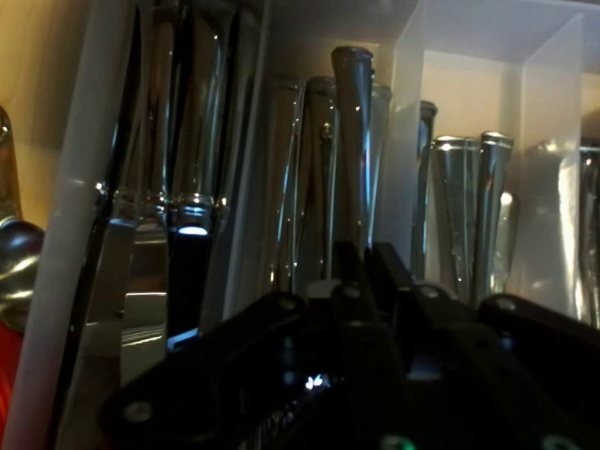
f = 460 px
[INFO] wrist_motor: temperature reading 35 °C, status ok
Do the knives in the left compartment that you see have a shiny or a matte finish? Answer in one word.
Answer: Shiny
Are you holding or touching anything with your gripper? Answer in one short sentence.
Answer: Your dark fingers are over the metal handles in the middle, but it isn't clear whether they're gripping one.
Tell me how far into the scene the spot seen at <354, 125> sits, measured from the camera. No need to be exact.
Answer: Its depth is about 197 mm.
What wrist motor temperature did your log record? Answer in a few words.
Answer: 35 °C
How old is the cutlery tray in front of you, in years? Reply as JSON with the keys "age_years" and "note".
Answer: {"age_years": null, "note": "The tray's age can't be told from the photo."}
